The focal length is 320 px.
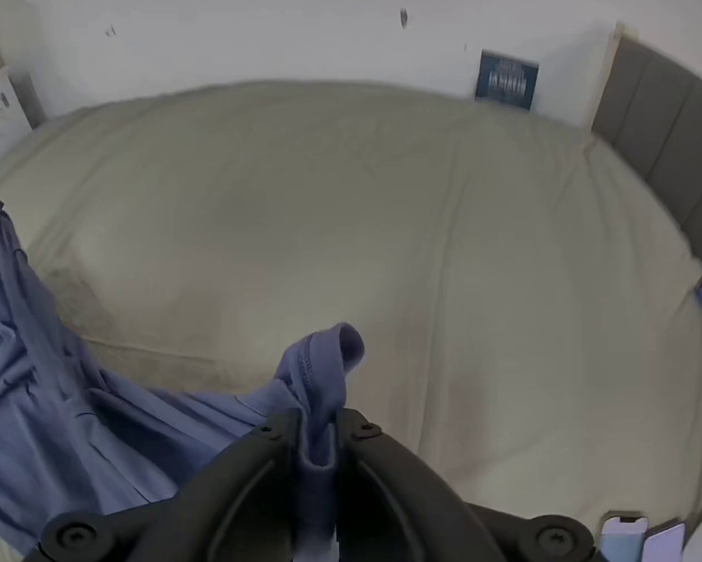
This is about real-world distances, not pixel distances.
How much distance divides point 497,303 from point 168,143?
0.638m

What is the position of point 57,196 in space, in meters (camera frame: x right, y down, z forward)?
(-0.585, -0.173, 0.441)

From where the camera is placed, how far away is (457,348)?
0.946ft

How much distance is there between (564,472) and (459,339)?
0.549ft

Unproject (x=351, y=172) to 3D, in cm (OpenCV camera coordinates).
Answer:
(0.2, -15.8, 44.8)

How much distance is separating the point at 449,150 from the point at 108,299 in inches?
21.83

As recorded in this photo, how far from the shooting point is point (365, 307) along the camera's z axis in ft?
1.023

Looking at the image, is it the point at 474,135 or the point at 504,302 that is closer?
the point at 504,302

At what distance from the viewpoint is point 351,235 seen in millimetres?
371

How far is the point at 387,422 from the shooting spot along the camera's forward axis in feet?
0.813

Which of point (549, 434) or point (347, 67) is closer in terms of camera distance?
point (549, 434)

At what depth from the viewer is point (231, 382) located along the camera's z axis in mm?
260

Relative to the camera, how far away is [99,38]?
0.672 metres

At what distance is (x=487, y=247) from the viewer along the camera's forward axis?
36.2 cm

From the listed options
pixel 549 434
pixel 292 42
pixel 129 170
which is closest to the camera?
pixel 549 434

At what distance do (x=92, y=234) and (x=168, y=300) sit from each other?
0.723ft

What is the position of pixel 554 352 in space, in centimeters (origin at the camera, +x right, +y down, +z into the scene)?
(21.0, 7.3, 28.2)

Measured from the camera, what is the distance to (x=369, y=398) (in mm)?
260

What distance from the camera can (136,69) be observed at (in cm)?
78.5

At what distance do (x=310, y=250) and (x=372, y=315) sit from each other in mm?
105

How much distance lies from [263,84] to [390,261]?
714 mm

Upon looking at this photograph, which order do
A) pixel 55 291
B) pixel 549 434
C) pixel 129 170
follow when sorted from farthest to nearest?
pixel 129 170 > pixel 55 291 > pixel 549 434

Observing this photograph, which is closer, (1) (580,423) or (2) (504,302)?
(1) (580,423)
